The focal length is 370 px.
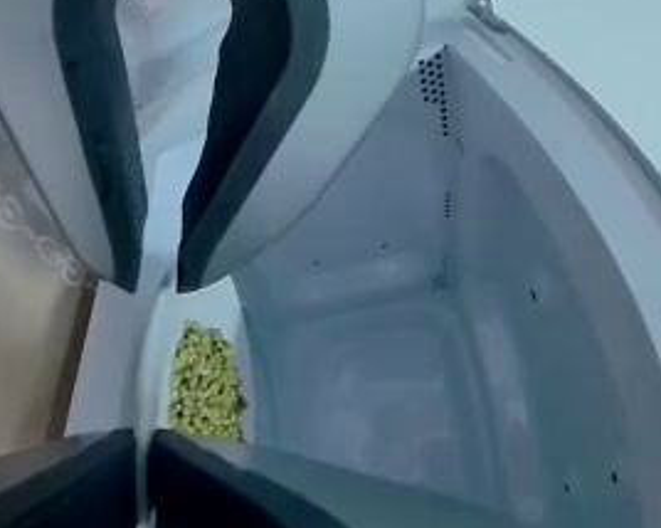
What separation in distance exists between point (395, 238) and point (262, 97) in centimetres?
27.8

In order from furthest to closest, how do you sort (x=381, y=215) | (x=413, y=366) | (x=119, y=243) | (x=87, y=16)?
(x=413, y=366), (x=381, y=215), (x=119, y=243), (x=87, y=16)

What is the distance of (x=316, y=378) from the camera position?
0.38 metres

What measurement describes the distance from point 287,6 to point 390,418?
344 millimetres

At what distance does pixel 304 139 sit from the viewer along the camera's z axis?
0.310 feet

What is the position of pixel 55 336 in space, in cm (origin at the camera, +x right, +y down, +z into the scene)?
(-12.6, 3.8, 14.2)

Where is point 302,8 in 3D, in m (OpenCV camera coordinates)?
(-0.002, -0.056, 0.076)

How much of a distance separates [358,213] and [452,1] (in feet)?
0.56

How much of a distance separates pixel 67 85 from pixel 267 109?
0.161 ft

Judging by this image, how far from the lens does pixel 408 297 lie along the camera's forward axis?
40.8 cm

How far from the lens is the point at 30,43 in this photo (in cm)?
5.5

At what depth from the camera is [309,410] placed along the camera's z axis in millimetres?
362

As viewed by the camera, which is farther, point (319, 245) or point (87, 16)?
point (319, 245)

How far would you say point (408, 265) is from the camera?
390mm

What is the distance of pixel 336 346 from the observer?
0.40 metres

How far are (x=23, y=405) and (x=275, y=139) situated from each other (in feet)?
0.48

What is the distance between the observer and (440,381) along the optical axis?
364 mm

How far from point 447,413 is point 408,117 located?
0.817 ft

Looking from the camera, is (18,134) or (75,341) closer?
(18,134)

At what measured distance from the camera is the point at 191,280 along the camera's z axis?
0.346ft

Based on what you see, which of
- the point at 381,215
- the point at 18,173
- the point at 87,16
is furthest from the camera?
the point at 381,215

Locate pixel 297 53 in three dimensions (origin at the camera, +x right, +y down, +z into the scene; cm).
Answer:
(-0.4, -4.8, 8.2)

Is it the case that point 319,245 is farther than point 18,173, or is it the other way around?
point 319,245
